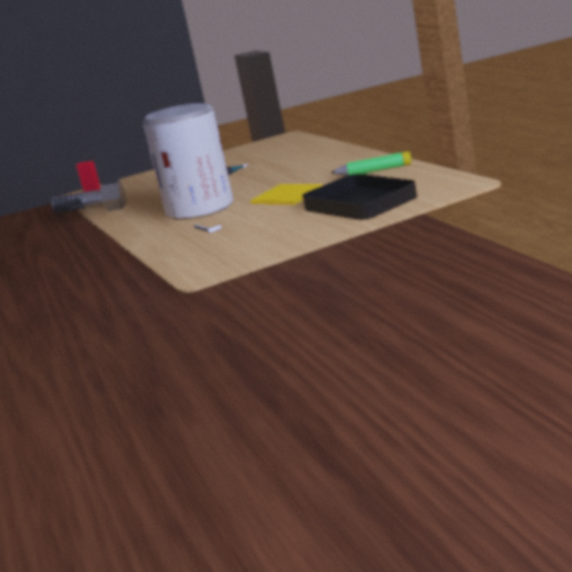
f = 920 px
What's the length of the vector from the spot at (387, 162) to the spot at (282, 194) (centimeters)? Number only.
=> 12.5
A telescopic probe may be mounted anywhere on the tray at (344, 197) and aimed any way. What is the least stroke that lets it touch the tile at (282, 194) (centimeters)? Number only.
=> 2.2
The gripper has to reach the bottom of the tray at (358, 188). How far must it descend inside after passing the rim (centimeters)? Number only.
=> 1.5
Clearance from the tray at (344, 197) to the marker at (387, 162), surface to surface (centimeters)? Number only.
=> 4.7
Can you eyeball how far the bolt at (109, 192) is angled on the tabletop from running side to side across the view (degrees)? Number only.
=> 2
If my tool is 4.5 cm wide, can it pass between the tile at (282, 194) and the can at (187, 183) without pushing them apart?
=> nope
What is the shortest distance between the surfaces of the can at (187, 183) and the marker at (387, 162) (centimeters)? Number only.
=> 11.3
